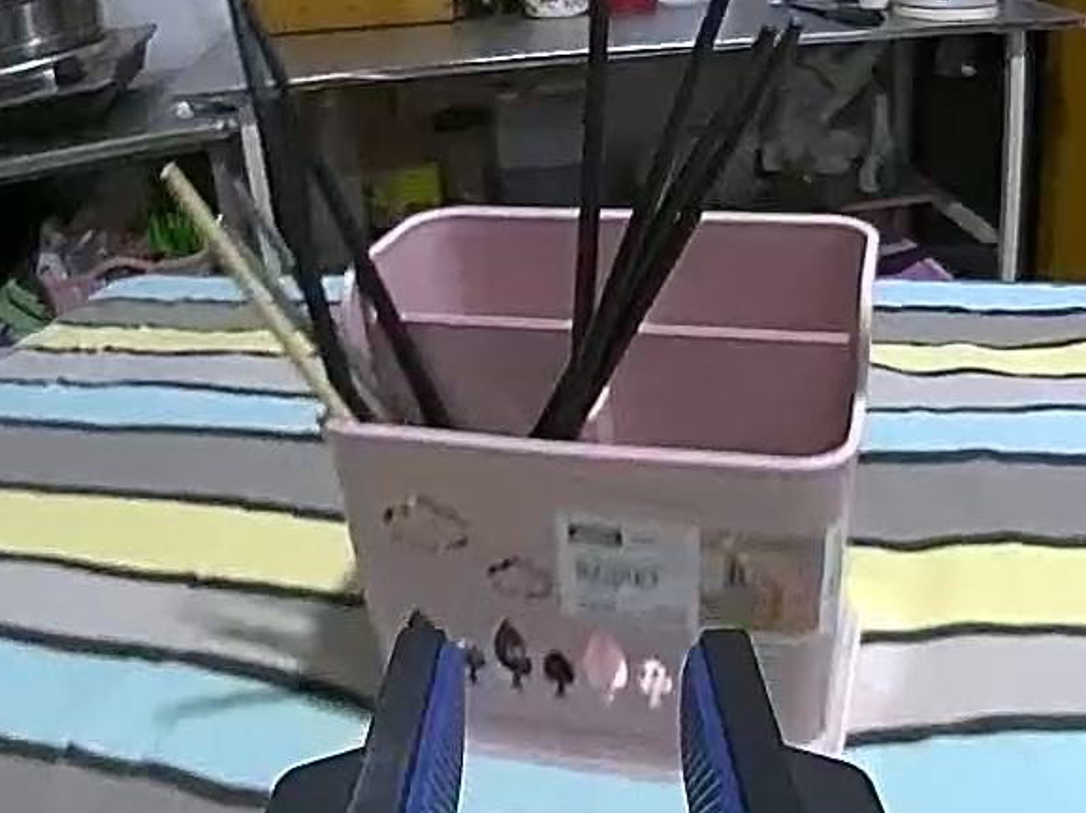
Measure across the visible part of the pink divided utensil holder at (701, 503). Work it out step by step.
Actual span ≈ 13.9 cm
Edges: (335, 466), (851, 498)
Span in the image = √((851 − 335)² + (498 − 466)²) = 517 px
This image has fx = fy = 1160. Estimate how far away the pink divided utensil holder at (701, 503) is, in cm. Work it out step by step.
Distance = focal length × actual span / span in the image = 1160 × 13.9 / 517 = 31.2 cm
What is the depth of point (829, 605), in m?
0.296
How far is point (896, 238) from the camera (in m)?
1.739
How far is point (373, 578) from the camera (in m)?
0.335
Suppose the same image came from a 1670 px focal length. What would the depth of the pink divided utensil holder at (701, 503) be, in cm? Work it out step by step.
Distance = focal length × actual span / span in the image = 1670 × 13.9 / 517 = 44.9 cm
